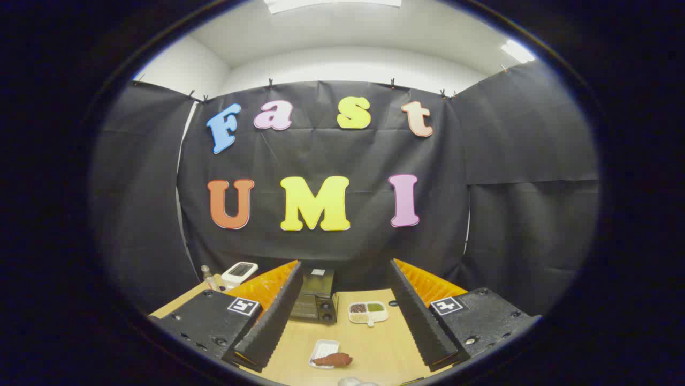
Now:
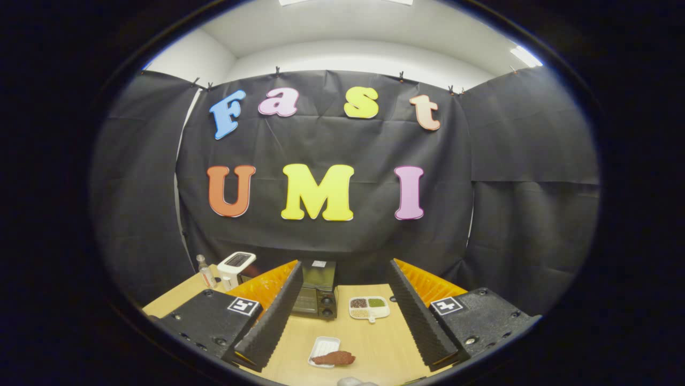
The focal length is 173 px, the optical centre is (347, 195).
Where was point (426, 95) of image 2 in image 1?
[418, 101]
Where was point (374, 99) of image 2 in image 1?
[366, 109]
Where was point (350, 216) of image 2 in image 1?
[347, 226]
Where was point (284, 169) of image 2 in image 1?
[282, 182]
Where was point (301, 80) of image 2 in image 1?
[294, 92]
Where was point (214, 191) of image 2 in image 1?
[215, 204]
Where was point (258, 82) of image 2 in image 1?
[252, 95]
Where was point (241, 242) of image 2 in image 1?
[243, 253]
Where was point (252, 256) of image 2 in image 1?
[255, 266]
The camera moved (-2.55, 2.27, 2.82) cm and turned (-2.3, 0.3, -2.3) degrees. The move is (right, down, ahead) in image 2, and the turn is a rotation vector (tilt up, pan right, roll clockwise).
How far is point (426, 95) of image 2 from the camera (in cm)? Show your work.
Match in image 1: (418, 101)
Lens distortion: too large to triangulate
Depth ≈ 85.2 cm
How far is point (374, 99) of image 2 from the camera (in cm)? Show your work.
Match in image 1: (366, 109)
Lens distortion: too large to triangulate
Depth ≈ 83.5 cm
